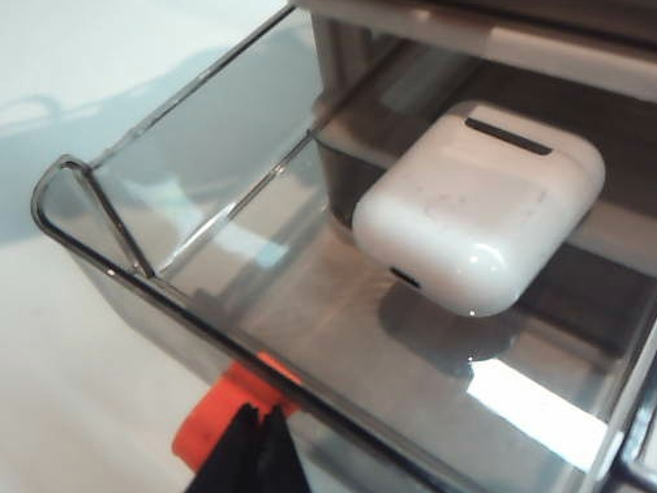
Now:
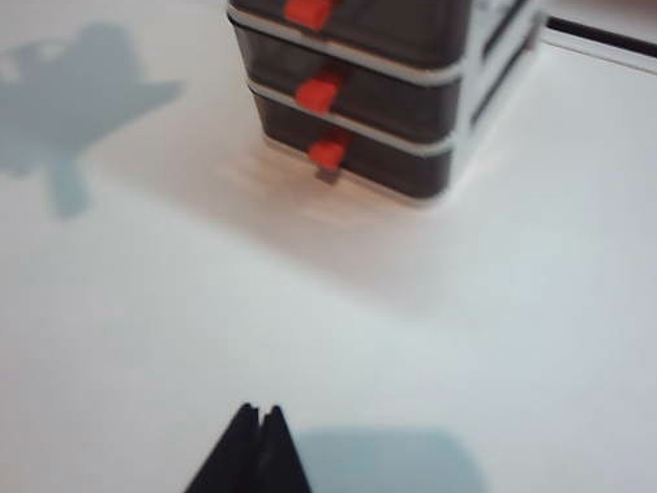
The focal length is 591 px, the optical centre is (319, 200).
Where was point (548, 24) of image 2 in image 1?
out of view
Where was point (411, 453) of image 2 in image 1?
out of view
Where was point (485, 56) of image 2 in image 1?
out of view
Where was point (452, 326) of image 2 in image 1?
out of view
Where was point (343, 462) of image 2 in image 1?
out of view
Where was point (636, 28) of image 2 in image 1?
out of view
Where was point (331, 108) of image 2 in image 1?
hidden
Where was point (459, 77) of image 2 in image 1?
out of view
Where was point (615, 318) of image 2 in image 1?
out of view
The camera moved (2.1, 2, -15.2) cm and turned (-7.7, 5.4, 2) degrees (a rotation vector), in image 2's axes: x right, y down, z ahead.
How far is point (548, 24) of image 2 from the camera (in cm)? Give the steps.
Same point in image 1: out of view, so can't triangulate
Estimated depth ≈ 42.6 cm
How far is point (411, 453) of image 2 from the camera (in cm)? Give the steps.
Same point in image 1: out of view, so can't triangulate
Estimated depth ≈ 26.7 cm
